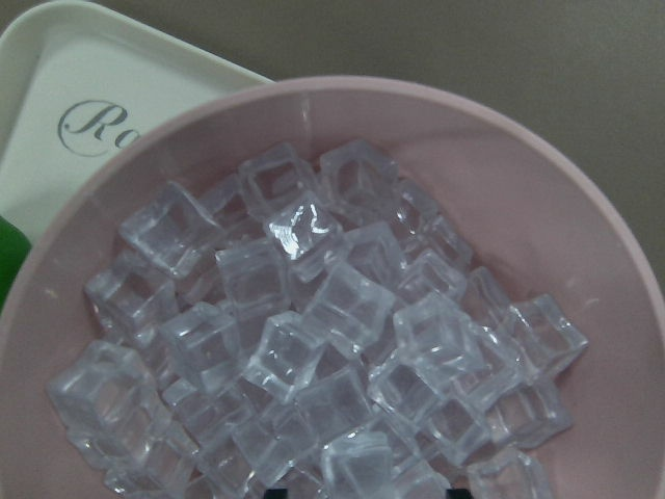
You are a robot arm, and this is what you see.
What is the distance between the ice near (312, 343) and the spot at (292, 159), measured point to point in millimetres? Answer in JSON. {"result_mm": 65}
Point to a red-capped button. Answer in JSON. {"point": null}
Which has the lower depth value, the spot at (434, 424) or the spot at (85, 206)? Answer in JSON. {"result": "spot at (85, 206)"}
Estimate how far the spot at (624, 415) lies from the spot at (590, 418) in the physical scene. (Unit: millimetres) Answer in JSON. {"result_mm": 16}
